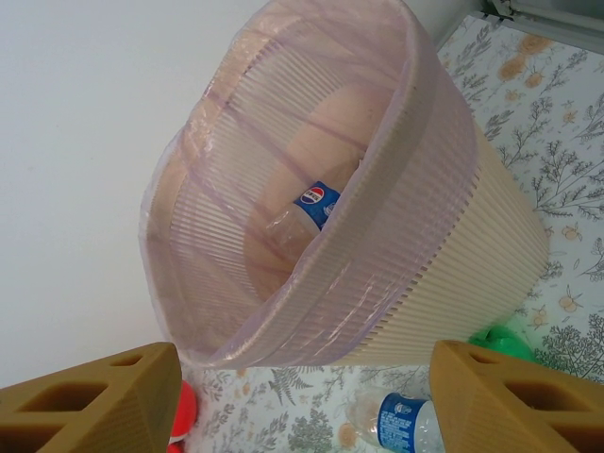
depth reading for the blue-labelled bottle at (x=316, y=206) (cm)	40.0
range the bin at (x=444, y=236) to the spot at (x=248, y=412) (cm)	51.8
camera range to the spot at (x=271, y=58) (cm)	34.0
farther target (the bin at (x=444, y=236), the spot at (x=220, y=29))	spot at (x=220, y=29)
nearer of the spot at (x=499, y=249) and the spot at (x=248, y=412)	spot at (x=499, y=249)
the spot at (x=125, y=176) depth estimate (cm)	54.4
